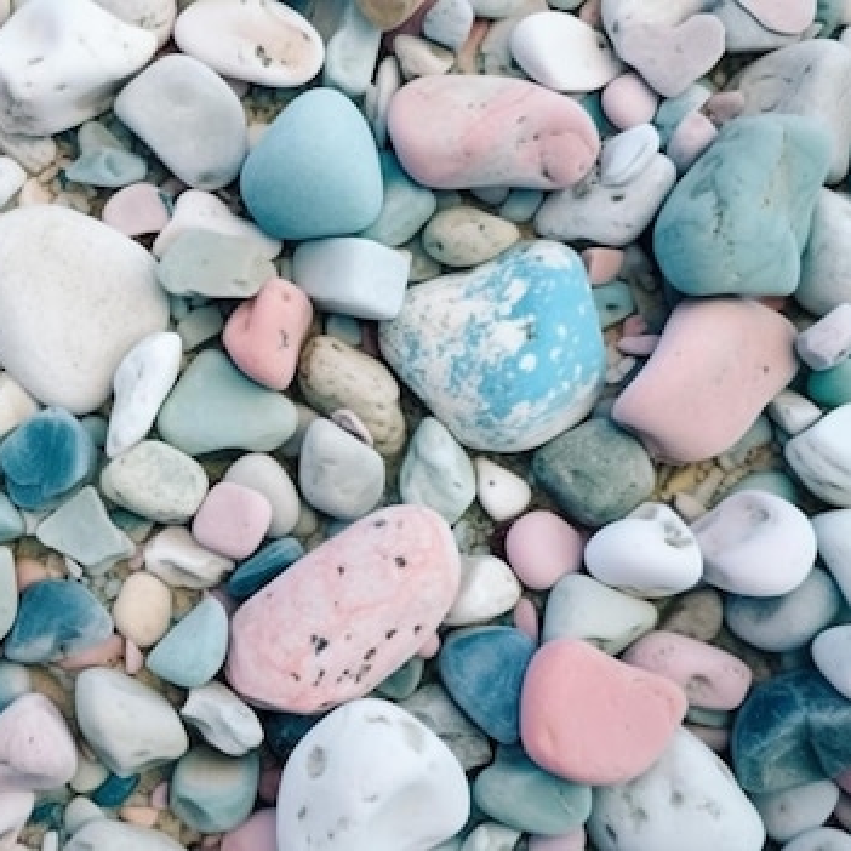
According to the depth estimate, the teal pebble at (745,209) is 39.5 centimeters from the camera.
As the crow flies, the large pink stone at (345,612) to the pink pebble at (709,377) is 9.1 centimeters.
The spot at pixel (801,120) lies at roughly 40.4 centimeters from the camera.
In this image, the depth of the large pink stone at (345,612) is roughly 39.3 centimeters.
